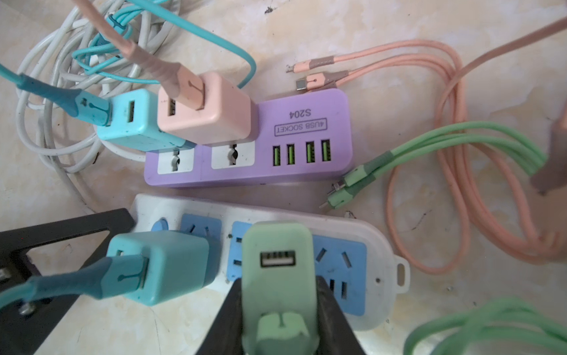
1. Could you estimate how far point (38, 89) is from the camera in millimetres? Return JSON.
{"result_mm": 98}
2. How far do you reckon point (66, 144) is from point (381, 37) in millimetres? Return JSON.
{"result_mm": 352}
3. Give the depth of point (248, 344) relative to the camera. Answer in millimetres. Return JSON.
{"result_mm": 77}
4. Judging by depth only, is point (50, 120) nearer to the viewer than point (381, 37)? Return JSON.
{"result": false}
